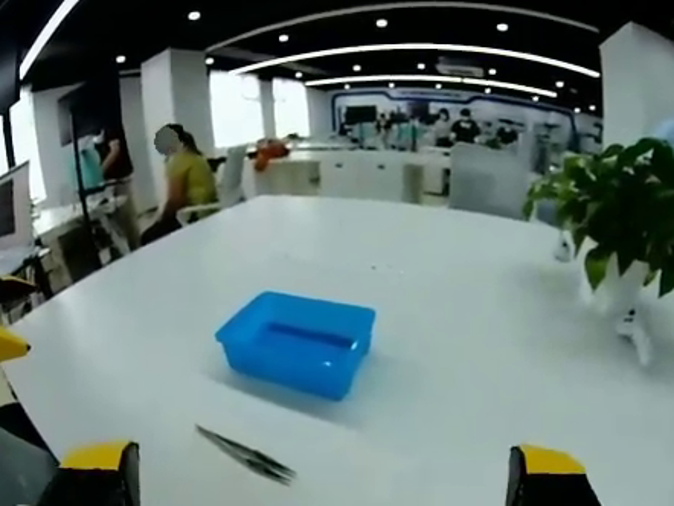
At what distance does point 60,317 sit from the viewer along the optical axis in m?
0.476

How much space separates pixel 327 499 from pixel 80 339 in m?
0.486

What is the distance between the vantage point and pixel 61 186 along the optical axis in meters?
3.044

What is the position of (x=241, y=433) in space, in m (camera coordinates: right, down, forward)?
(-0.096, 0.181, 0.279)

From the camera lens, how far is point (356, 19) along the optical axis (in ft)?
11.401

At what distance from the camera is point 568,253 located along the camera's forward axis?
68.3cm

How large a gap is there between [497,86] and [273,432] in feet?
20.458

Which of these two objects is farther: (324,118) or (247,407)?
(324,118)

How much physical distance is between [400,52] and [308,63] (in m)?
1.765

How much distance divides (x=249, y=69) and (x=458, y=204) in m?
5.031

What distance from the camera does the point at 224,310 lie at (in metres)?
0.503

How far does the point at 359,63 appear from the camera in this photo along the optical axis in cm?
542.4

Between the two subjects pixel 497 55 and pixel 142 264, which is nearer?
pixel 142 264

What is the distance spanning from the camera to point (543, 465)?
0.233 feet

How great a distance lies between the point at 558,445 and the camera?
0.234m

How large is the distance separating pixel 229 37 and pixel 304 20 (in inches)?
41.47

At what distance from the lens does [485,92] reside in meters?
4.874

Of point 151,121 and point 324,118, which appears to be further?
point 324,118

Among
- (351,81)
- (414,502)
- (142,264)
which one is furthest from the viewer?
(351,81)

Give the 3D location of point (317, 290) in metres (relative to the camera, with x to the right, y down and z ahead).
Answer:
(-0.033, 0.065, 0.561)

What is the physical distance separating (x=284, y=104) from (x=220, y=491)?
6.595 metres

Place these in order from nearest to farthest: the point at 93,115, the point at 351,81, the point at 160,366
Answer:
the point at 160,366 < the point at 93,115 < the point at 351,81

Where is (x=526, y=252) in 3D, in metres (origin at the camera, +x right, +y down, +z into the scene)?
(0.486, -0.015, 0.726)
